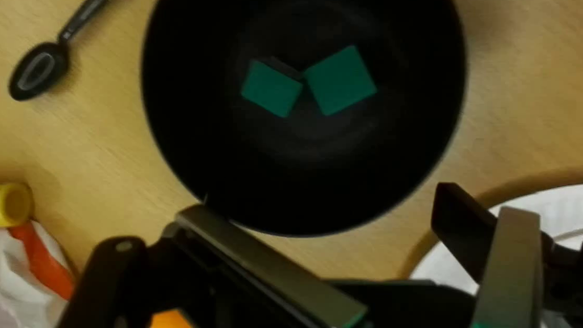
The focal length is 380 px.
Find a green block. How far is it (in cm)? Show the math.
Pixel: (271, 88)
Endpoints: (246, 77), (294, 102)
Size in the image = √((294 − 246)² + (102 − 77)²) = 54 px
Physical size ≈ 3.3 cm
Depth = focal length × physical size / size in the image = 380 × 3.3 / 54 = 23.2 cm
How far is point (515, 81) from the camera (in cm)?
23.1
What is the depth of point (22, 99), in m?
0.304
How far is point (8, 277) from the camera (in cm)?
32.0
